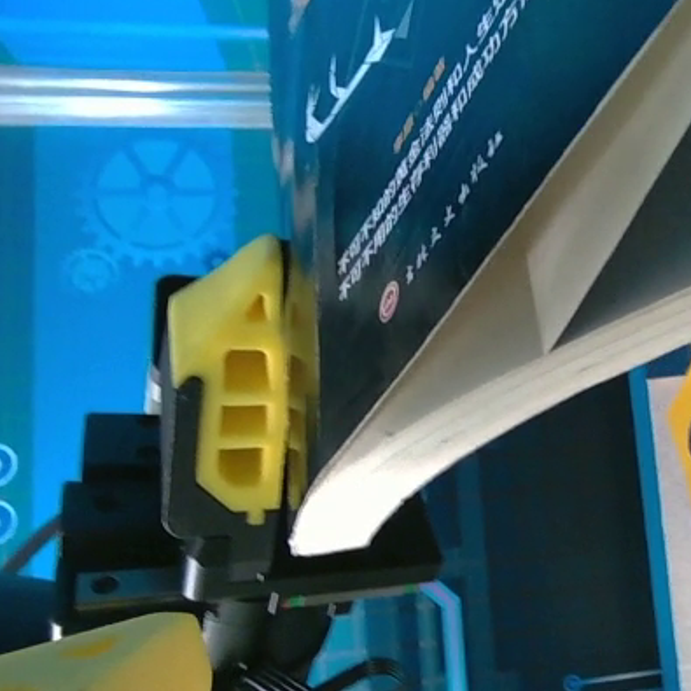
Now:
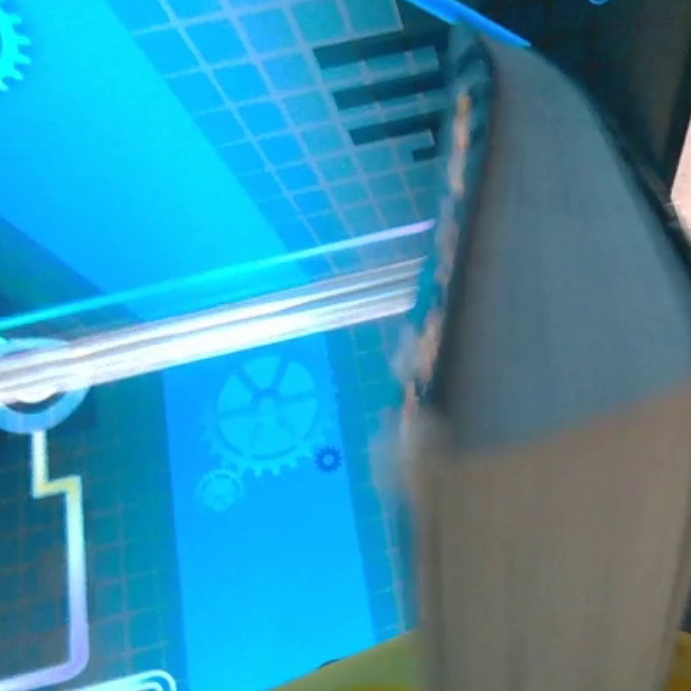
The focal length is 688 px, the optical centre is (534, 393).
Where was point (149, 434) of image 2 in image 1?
[12, 194]
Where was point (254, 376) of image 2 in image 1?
[146, 159]
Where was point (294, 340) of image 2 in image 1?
[197, 129]
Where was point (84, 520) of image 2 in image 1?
out of view
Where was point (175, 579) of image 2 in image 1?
[28, 354]
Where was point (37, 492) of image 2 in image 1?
out of view
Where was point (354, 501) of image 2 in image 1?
hidden
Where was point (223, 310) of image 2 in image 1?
[118, 76]
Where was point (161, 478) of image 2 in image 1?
[22, 244]
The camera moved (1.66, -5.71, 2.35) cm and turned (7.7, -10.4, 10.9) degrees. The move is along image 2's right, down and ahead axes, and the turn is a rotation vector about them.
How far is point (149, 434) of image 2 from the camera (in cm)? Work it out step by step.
Same point in image 1: (12, 194)
Lens distortion: too large to triangulate
Depth by eye ≈ 75.6 cm
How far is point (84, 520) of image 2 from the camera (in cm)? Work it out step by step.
Same point in image 1: out of view, so can't triangulate
Depth by eye ≈ 73.0 cm
